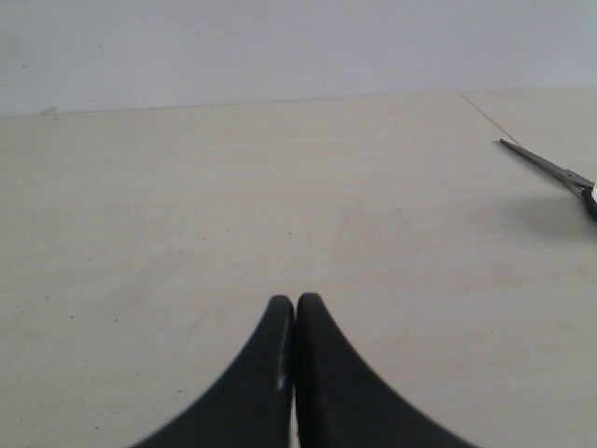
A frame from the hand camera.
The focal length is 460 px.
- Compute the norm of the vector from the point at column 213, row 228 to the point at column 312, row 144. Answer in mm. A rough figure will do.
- about 203 millimetres
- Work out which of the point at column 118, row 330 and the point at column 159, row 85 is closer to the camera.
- the point at column 118, row 330
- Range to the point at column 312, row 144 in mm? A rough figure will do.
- about 587 millimetres
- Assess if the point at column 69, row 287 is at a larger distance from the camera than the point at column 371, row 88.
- no
